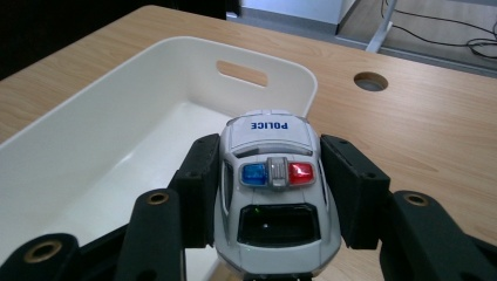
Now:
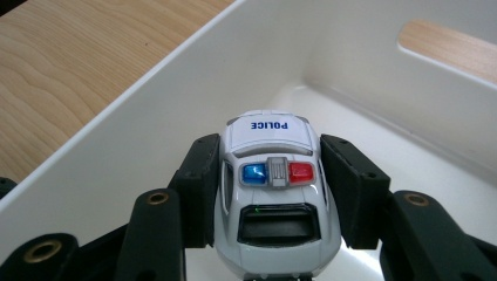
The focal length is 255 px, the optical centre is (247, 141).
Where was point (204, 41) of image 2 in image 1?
[116, 73]
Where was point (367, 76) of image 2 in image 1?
[214, 91]
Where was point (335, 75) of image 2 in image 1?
[202, 94]
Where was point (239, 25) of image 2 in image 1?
[135, 67]
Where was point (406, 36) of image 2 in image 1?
[250, 74]
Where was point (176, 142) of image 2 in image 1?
[106, 121]
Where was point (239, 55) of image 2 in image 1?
[138, 81]
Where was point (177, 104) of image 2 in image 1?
[105, 101]
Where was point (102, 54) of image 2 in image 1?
[69, 98]
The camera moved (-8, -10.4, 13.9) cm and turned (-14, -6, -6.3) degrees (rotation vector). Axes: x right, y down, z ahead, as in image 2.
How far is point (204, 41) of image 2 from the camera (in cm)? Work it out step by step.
Match in image 1: (116, 73)
Lens distortion: small
Without the rotation = (116, 73) rotated by (14, 6, 6.3) degrees = (148, -9)
Parallax in x = 148 - 204 = -56 px
Pixels from centre = 148 - 247 = -99 px
Depth = (focal length × move right - pixels from centre × move ahead) / parallax = (255 × (-8) - (-99) × 13.9) / (-56) = (-2040 - (-1376.1)) / (-56) = -663.9 / (-56) = 11.9 cm
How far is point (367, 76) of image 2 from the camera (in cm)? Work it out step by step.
Match in image 1: (214, 91)
Lens distortion: small
Without the rotation = (214, 91) rotated by (14, 6, 6.3) degrees = (249, 20)
Parallax in x = 249 - 367 = -118 px
Pixels from centre = 249 - 247 = 2 px
Depth = (focal length × move right - pixels from centre × move ahead) / parallax = (255 × (-8) - 2 × 13.9) / (-118) = (-2040 - 27.8) / (-118) = -2067.8 / (-118) = 17.5 cm
